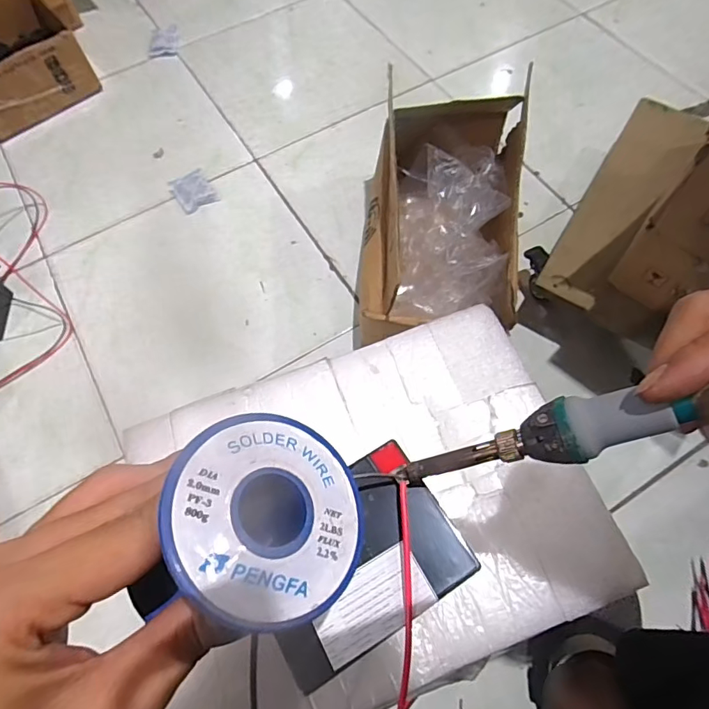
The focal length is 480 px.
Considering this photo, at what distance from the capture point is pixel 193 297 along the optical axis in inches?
29.95

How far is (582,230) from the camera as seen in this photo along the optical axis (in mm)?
690

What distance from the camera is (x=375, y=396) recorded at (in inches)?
13.75

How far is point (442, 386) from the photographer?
349 mm

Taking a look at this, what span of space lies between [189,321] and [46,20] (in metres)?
0.759

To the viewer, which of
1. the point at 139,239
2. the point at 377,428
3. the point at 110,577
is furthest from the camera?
the point at 139,239

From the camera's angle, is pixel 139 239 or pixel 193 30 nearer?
pixel 139 239

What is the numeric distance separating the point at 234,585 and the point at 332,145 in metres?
0.876

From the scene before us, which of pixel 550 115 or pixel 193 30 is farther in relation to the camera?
pixel 193 30

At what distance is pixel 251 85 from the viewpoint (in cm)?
96.3

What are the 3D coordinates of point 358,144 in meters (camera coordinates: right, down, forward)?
(0.006, -0.382, 0.880)

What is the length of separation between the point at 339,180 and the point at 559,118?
16.62 inches

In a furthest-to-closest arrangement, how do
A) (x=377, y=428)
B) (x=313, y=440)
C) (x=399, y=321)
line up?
(x=399, y=321)
(x=377, y=428)
(x=313, y=440)

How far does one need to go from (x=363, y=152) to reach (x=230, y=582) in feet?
2.798

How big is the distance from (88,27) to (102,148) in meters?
0.391

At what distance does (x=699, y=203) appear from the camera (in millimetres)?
483

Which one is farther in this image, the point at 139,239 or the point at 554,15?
the point at 554,15

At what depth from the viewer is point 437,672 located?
0.277 metres

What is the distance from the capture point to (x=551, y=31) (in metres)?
0.991

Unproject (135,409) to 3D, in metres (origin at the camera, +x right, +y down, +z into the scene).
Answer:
(-0.314, 0.079, 0.695)

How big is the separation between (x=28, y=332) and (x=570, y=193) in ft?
2.999

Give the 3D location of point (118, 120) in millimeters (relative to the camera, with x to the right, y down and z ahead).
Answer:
(-459, -455, 940)

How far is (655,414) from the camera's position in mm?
168
